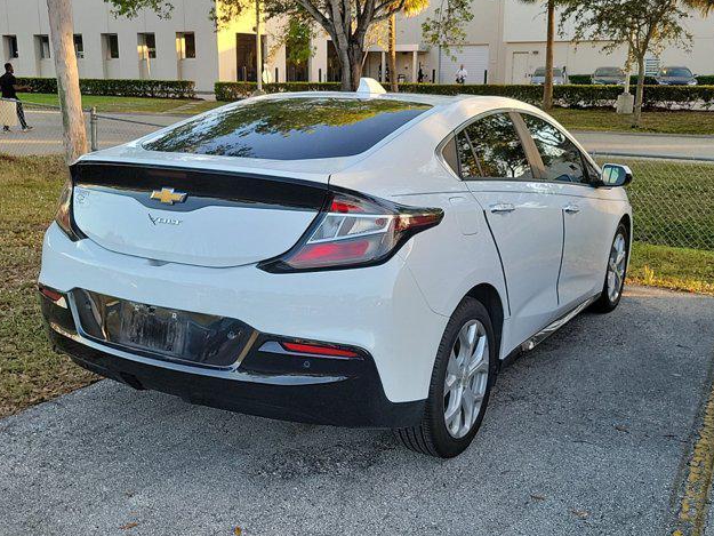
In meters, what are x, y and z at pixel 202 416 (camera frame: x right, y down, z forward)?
(-0.79, 0.76, 3.95)

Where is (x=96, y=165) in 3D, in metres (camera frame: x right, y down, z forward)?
(-1.16, -0.46, 3.43)

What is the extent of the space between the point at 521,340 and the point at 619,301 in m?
2.44

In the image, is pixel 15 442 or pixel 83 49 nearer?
pixel 15 442

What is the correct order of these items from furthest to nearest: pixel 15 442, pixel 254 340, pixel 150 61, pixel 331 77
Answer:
pixel 331 77 > pixel 150 61 > pixel 15 442 > pixel 254 340

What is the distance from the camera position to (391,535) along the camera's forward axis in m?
2.95

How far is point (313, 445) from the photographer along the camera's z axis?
3687 millimetres

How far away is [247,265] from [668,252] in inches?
255

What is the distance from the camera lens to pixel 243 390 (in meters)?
2.99

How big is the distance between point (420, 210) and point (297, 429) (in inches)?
54.4

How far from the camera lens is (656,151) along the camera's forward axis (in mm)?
18512

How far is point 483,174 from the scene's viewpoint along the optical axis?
386cm

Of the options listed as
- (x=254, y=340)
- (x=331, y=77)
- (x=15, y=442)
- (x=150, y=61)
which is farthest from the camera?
(x=331, y=77)

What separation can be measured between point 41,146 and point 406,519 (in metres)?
15.5

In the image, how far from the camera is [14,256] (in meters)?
6.91

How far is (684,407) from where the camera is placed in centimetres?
426

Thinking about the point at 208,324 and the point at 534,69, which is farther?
the point at 534,69

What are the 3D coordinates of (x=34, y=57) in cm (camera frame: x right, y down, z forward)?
(-2039, -1330, 4867)

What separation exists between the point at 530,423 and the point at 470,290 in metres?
0.95

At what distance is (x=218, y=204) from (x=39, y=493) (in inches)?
56.1

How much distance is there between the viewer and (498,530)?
3.00 m

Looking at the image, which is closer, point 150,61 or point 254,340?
point 254,340

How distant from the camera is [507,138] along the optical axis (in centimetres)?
430
